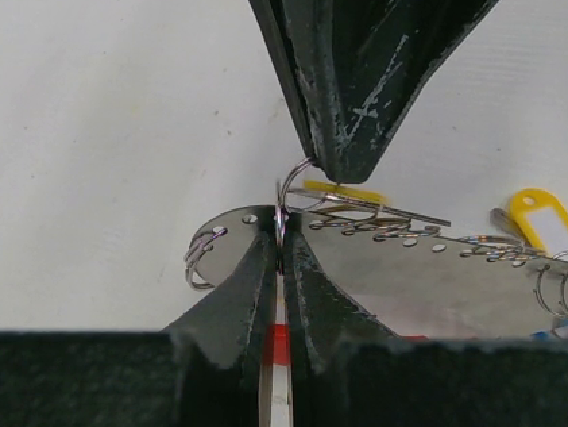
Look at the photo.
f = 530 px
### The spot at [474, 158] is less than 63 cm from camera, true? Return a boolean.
True

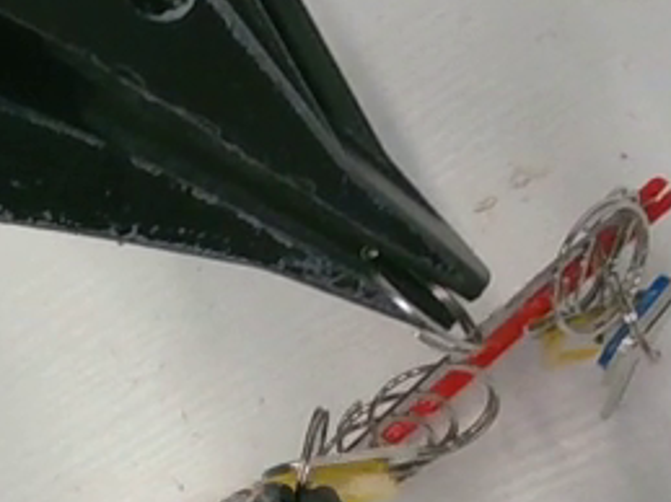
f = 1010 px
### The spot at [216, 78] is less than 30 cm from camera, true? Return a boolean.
True

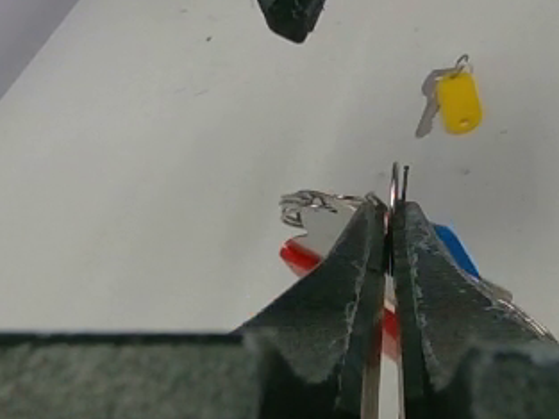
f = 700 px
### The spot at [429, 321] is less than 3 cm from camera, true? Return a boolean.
False

